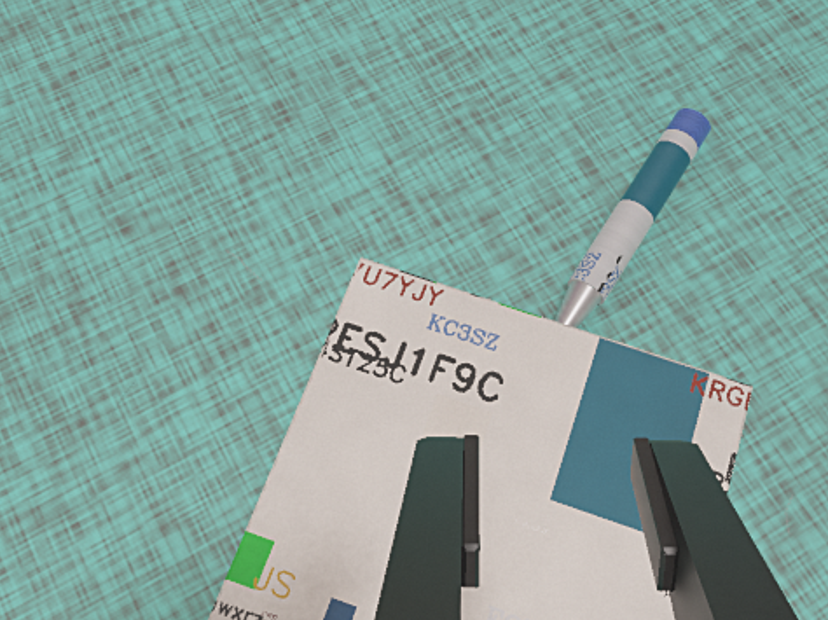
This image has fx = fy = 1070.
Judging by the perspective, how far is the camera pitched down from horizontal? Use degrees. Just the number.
68
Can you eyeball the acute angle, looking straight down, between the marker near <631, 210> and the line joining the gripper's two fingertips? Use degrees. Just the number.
59
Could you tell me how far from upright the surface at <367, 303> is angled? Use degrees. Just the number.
90
